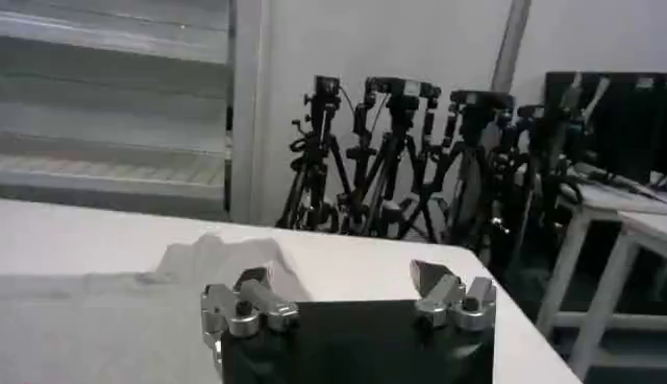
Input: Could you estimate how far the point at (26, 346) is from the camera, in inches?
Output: 11.9in
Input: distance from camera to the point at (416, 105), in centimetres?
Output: 110.8cm
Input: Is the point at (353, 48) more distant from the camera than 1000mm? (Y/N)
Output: Y
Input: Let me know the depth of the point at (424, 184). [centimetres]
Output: 129.6cm
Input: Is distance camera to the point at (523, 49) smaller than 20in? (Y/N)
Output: N
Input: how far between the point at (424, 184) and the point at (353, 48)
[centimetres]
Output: 65.8cm
